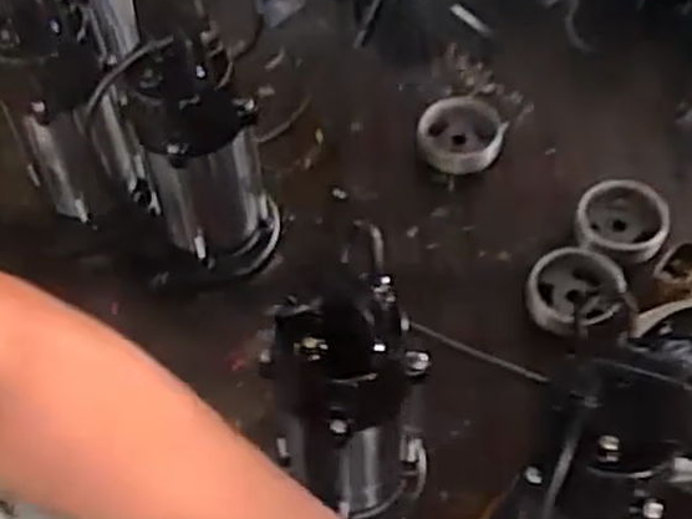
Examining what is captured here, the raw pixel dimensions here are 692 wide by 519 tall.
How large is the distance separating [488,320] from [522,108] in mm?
260

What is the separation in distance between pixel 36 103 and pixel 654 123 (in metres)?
0.660

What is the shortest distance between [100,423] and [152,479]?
4.1cm

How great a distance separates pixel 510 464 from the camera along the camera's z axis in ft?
2.637

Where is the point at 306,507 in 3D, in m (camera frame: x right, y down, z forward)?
(-0.022, 0.139, 0.536)

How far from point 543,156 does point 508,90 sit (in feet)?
0.338

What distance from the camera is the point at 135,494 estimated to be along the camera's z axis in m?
0.511

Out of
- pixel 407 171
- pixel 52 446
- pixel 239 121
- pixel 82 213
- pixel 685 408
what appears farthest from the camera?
pixel 407 171

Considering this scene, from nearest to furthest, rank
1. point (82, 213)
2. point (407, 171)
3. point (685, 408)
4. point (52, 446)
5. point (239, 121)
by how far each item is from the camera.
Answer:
point (52, 446) < point (685, 408) < point (239, 121) < point (82, 213) < point (407, 171)

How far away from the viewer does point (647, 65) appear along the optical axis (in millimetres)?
1094

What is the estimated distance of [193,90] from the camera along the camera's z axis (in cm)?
74.9

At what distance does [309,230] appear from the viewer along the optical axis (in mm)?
1008

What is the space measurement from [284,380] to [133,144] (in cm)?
38.7

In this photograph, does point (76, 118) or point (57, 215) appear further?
point (57, 215)

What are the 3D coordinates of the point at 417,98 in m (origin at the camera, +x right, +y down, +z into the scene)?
(0.082, -0.184, 1.113)

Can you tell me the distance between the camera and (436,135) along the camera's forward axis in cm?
106.8

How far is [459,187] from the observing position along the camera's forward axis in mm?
1031

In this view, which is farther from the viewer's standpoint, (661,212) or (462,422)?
(661,212)

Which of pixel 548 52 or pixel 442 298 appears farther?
pixel 548 52

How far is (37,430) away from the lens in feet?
1.633

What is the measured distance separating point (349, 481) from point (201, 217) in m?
0.264

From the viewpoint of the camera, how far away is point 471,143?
3.467 feet

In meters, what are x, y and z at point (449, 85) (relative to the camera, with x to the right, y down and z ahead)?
(0.121, -0.203, 1.131)
